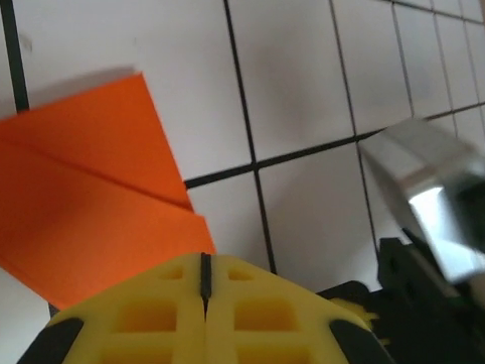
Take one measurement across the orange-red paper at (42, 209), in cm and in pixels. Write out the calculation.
True size ≈ 3.4 cm
Edge pixels: (17, 276), (60, 163)
Size in the image = √((60 - 17)² + (276 - 163)²) = 121 px
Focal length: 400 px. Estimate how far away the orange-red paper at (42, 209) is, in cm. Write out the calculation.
Distance = focal length × true size / size in the image = 400 × 3.4 / 121 = 11.2 cm
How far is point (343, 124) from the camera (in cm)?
24.5
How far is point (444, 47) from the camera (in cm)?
39.6
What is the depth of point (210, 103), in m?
0.173
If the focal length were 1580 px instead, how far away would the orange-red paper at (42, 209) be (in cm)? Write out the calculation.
Distance = focal length × true size / size in the image = 1580 × 3.4 / 121 = 44.4 cm
